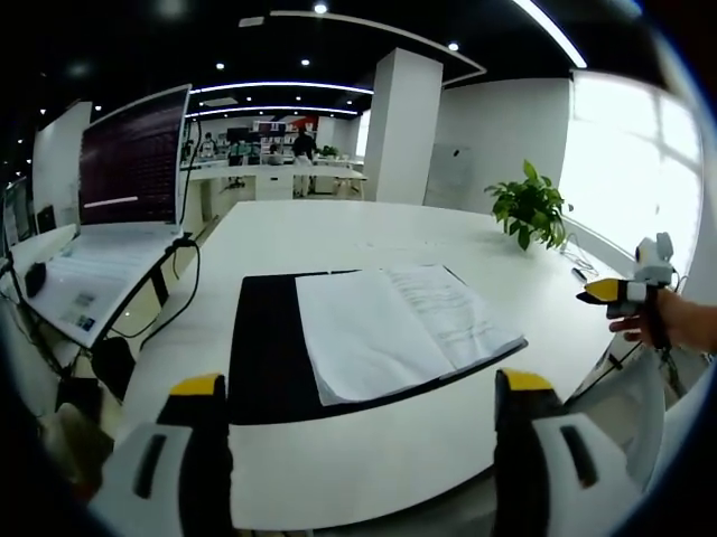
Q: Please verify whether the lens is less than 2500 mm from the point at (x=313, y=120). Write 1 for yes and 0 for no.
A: 0
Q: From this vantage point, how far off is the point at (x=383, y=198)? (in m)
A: 2.997 m
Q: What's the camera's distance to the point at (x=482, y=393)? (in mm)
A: 264 mm
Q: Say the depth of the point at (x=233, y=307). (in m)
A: 0.369 m
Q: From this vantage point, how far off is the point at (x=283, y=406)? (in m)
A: 0.230 m
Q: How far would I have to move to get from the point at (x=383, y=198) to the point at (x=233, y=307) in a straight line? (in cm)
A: 285.6 cm
